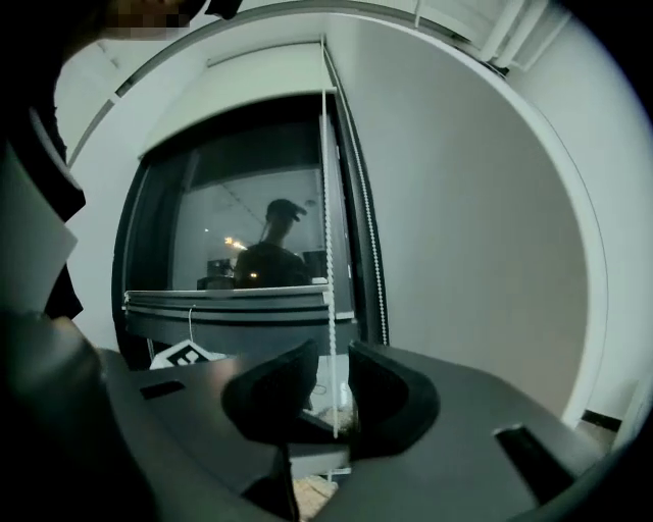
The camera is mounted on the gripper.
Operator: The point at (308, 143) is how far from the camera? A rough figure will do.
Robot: Roughly 36 cm from the viewpoint.
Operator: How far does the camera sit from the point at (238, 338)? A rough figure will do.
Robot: Somewhere near 27 cm.
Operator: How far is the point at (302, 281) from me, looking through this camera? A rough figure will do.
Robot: It's 30 cm away.
